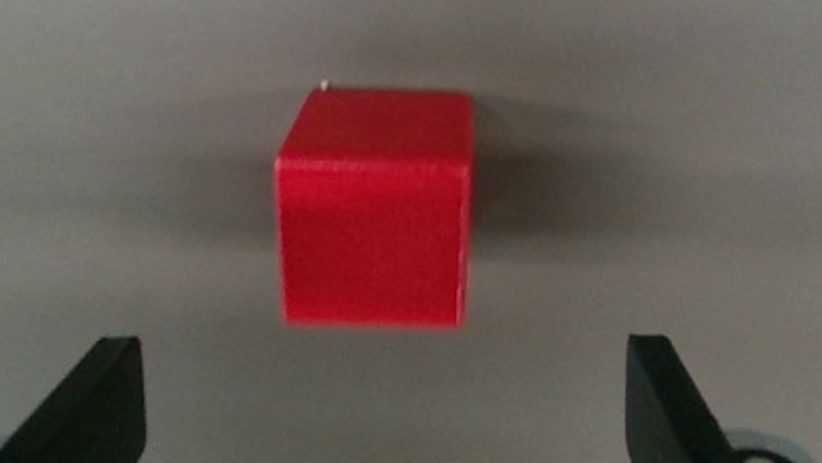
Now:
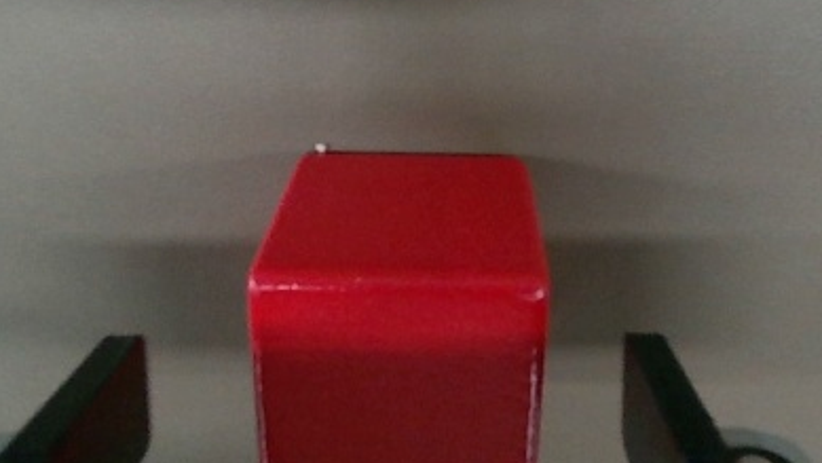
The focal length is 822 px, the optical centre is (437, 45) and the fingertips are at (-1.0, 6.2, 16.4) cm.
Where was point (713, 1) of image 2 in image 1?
out of view
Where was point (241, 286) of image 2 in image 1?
[269, 169]
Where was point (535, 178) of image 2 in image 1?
[482, 108]
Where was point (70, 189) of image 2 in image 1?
[140, 112]
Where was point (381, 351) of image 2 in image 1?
[361, 210]
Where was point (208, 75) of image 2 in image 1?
[242, 28]
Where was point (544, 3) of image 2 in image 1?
out of view
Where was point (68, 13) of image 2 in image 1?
out of view
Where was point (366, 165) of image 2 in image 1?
[357, 96]
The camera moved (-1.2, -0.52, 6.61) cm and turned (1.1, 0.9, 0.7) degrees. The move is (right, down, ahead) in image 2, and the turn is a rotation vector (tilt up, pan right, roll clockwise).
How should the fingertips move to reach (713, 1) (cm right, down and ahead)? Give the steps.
In image 1: out of view, so can't triangulate
Depth by eye ≈ 16.4 cm
Right of the camera = (x - centre x) · depth / focal length = (713 - 437) · 16.4 / 822 = 5.5 cm
Down from the camera = (y - centre y) · depth / focal length = (1 - 45) · 16.4 / 822 = -0.9 cm
From the fingertips = (right, down, depth) - fingertips = (5.5, -0.9, 16.4) - (-1.0, 6.2, 16.4) = (6.5, -7.1, 0.0) cm
Between the fingers? no
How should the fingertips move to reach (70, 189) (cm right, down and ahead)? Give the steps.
In image 1: (140, 112)
Lens distortion: small
Without the rotation = (140, 112) rotated by (-1.1, -0.9, -0.7) degrees = (126, 132)
Disparity in y = 132 - 189 = -57 px
Pixels from centre = 132 - 45 = 87 px
Depth = (focal length · move down - pixels from centre · move ahead) / disparity = (822 · (-0.52) - 87 · 6.61) / (-57) = (-427.44 - 575.07) / (-57) = -1002.51 / (-57) = 17.6 cm
Right of the camera = (x - centre x) · depth / focal length = (70 - 437) · 17.6 / 822 = -7.9 cm
Down from the camera = (y - centre y) · depth / focal length = (189 - 45) · 17.6 / 822 = 3.1 cm
From the fingertips = (right, down, depth) - fingertips = (-7.9, 3.1, 17.6) - (-1.0, 6.2, 16.4) = (-6.9, -3.1, 1.2) cm
Between the fingers? no
